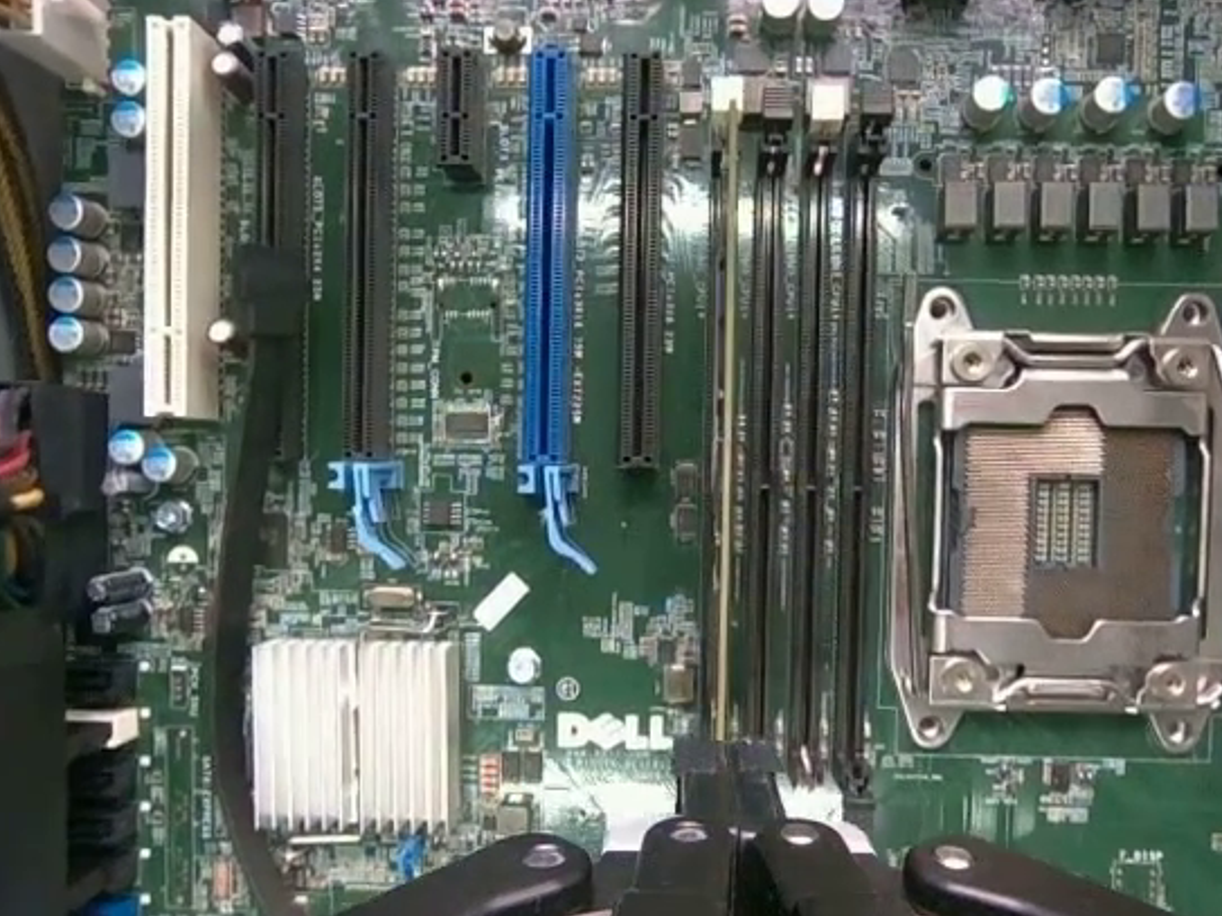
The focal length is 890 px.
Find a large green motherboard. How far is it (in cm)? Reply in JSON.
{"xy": [723, 602], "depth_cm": 19.7}
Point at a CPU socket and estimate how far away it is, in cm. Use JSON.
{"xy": [1063, 539], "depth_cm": 19.6}
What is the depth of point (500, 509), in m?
0.20
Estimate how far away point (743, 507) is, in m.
0.20
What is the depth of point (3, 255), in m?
0.19
